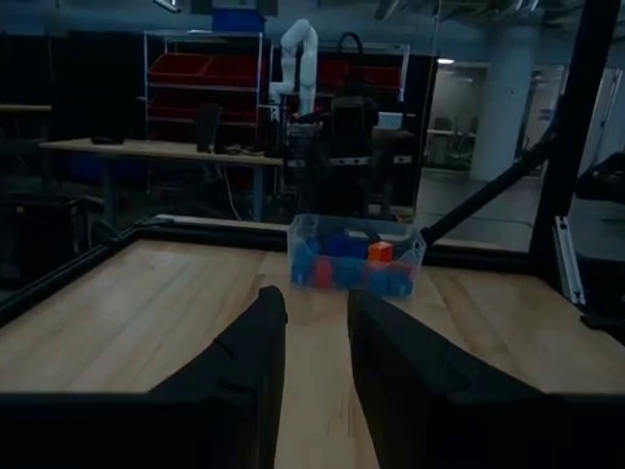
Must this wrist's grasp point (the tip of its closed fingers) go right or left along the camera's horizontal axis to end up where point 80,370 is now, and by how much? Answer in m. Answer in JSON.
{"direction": "left", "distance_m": 0.226}

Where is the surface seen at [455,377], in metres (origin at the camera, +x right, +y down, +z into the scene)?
(0.021, 0.021, 0.064)

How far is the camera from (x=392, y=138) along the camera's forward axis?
571 millimetres

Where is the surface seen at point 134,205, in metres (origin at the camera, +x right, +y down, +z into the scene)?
(-1.607, -0.265, 3.696)

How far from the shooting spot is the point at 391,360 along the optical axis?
0.257ft

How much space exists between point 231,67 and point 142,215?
152.8cm

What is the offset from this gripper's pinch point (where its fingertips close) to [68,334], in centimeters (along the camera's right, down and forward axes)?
(-27.3, 9.0, 33.6)

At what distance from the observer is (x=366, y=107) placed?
58.5 cm

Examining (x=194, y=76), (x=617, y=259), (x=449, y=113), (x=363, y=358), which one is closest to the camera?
(x=363, y=358)

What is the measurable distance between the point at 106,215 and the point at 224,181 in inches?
39.72

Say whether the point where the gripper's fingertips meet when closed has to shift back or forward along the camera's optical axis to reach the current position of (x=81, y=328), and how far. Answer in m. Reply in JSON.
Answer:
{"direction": "forward", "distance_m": 0.347}

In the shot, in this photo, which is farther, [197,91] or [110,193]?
[197,91]

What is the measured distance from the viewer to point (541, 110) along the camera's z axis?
180.17 inches

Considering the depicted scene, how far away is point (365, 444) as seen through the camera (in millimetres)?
333

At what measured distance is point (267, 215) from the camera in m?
3.315

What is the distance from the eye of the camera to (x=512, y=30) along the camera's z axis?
4.448 meters

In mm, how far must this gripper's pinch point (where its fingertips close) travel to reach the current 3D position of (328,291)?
511

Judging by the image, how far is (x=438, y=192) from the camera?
4154mm

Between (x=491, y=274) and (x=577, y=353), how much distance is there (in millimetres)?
253

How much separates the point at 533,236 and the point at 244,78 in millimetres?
3392

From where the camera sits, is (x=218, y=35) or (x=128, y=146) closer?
(x=128, y=146)

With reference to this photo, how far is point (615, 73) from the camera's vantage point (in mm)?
4645

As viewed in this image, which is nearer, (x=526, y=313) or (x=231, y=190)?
(x=526, y=313)

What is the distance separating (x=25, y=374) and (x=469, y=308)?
53.7 cm

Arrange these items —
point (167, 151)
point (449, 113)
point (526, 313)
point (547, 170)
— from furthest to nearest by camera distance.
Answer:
1. point (449, 113)
2. point (167, 151)
3. point (547, 170)
4. point (526, 313)

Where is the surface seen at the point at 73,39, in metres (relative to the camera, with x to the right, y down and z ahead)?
(-2.148, -1.751, 3.627)

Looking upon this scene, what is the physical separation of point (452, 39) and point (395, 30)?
0.600m
